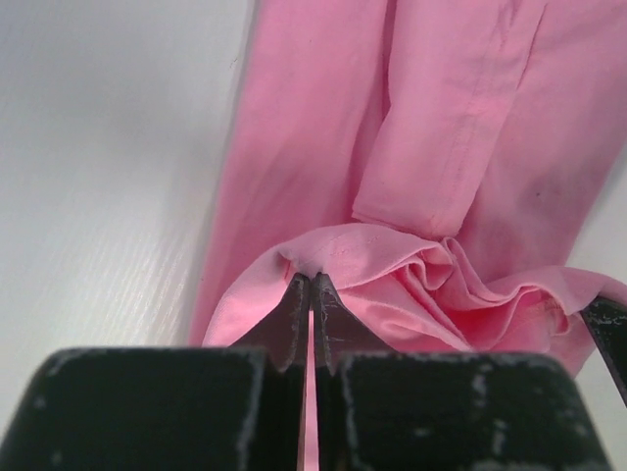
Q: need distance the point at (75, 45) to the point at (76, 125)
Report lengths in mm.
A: It's about 32 mm.
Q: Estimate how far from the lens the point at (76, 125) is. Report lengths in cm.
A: About 16.1 cm.
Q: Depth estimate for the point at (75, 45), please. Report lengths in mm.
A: Its depth is about 154 mm.
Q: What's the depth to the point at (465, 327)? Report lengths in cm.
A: Approximately 20.1 cm.
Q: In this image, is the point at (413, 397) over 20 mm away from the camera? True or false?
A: True.
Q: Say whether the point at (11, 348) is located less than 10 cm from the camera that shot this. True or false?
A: False.
